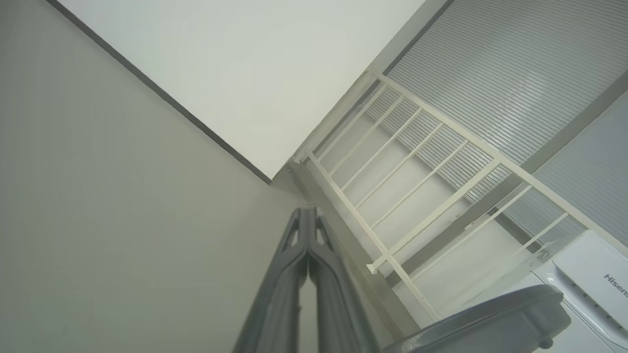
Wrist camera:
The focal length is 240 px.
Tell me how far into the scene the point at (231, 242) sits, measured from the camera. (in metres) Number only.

0.932

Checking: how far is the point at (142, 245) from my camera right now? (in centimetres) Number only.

68.2

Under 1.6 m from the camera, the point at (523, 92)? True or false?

True

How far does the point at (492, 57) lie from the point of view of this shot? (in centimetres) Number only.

118.9

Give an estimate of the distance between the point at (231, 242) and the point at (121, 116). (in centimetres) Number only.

75.9

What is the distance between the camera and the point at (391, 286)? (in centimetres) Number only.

119.0

